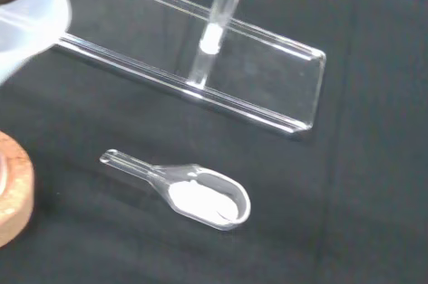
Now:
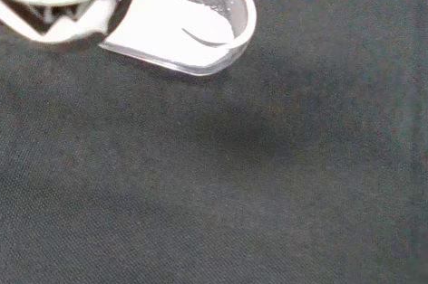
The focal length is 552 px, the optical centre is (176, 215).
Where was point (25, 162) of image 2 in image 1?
[144, 266]
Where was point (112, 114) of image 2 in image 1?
[181, 245]
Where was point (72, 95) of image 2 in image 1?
[163, 234]
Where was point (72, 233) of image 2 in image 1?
out of view
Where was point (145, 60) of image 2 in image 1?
[196, 219]
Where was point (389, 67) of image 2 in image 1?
[309, 232]
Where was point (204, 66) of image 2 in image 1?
[224, 226]
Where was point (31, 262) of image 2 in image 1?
out of view
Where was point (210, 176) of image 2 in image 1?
[225, 279]
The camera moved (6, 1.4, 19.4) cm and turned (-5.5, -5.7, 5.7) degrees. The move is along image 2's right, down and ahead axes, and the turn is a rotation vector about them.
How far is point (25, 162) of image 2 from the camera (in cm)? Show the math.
In image 1: (144, 266)
Lens distortion: small
Without the rotation = (144, 266) rotated by (5.5, 5.7, -5.7) degrees = (202, 213)
Disparity in x = 202 − 25 = 177 px
Pixels from centre = 202 − 176 = 26 px
Depth = (focal length × move right − pixels from centre × move ahead) / disparity = (552 × 6 − 26 × 19.4) / 177 = (3312 − 504.4) / 177 = 2807.6 / 177 = 15.9 cm
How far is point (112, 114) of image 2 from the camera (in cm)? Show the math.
In image 1: (181, 245)
Lens distortion: small
Without the rotation = (181, 245) rotated by (5.5, 5.7, -5.7) degrees = (236, 189)
Disparity in x = 236 − 112 = 124 px
Pixels from centre = 236 − 176 = 60 px
Depth = (focal length × move right − pixels from centre × move ahead) / disparity = (552 × 6 − 60 × 19.4) / 124 = (3312 − 1164) / 124 = 2148 / 124 = 17.3 cm
